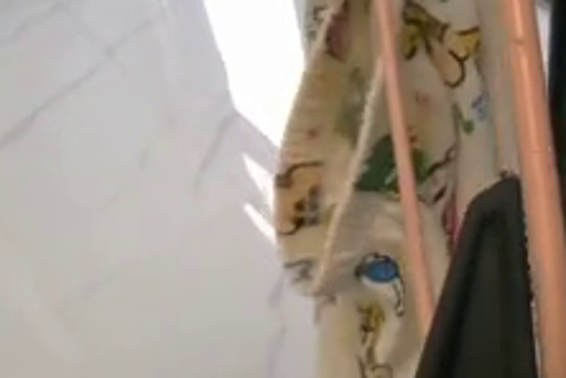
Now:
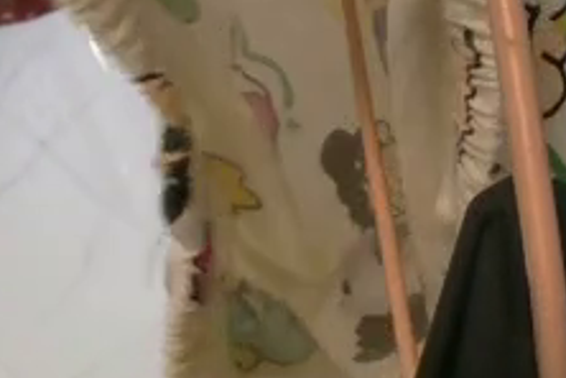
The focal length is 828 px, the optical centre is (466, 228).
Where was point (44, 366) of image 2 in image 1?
[89, 259]
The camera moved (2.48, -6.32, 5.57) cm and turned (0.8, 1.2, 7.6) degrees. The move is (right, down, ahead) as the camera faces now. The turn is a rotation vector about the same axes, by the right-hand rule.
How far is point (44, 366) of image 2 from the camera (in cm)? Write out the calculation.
Same point in image 1: (89, 259)
Lens distortion: too large to triangulate
Depth ≈ 132.3 cm
